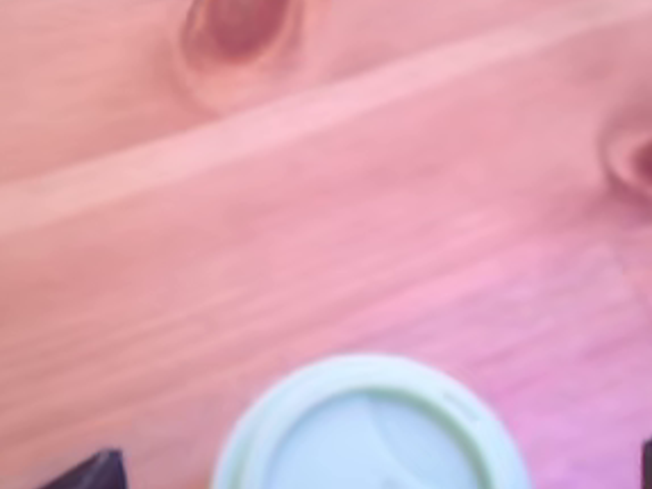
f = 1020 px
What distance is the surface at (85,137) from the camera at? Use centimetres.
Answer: about 18.0 centimetres
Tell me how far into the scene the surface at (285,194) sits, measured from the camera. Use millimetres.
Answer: about 178 millimetres
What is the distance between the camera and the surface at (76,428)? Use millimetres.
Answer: about 158 millimetres
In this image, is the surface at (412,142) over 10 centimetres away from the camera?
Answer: yes
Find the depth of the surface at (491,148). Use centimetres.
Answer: about 18.5 centimetres
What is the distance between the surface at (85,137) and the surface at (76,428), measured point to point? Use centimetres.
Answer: about 5.2 centimetres
